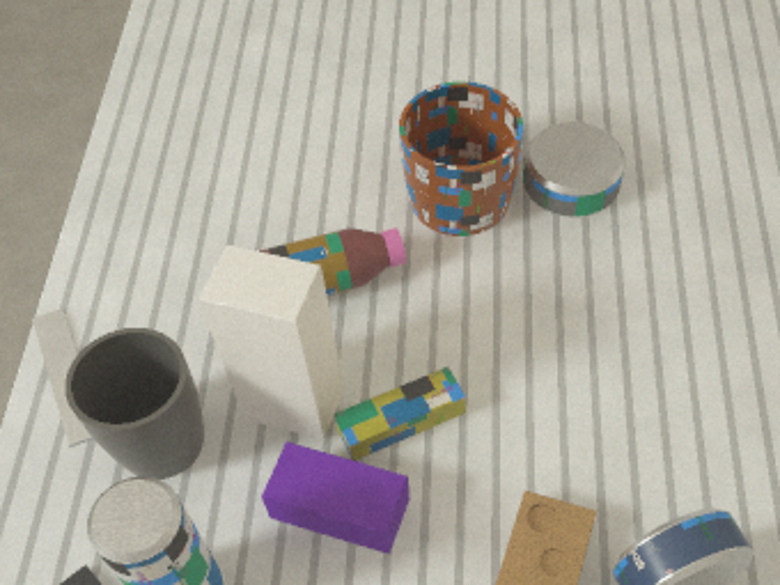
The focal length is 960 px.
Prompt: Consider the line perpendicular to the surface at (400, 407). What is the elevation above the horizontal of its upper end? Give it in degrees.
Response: 89 degrees.

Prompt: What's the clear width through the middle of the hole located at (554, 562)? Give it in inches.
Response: 0.8 inches.

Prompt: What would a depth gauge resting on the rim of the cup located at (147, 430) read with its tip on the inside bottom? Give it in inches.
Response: 3.4 inches.

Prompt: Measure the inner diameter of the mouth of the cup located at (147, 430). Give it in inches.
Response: 2.8 inches.

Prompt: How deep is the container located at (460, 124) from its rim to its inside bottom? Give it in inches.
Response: 3.1 inches.

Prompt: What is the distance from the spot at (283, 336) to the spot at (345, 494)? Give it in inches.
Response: 4.7 inches.

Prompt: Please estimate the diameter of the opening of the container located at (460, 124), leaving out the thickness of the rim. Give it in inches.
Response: 3.6 inches.

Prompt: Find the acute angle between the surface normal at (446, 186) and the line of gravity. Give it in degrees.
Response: 89 degrees.

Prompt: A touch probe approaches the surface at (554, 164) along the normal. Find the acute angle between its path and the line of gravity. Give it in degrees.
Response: 0 degrees.

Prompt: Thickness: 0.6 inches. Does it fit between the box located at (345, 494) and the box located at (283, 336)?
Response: Yes.

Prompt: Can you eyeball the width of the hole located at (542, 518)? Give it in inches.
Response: 0.8 inches.

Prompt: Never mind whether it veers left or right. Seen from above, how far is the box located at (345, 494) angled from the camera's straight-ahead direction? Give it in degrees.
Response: 66 degrees.

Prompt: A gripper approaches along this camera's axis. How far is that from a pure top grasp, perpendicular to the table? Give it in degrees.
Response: 37 degrees.

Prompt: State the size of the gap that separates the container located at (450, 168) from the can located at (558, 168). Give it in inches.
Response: 0.4 inches.

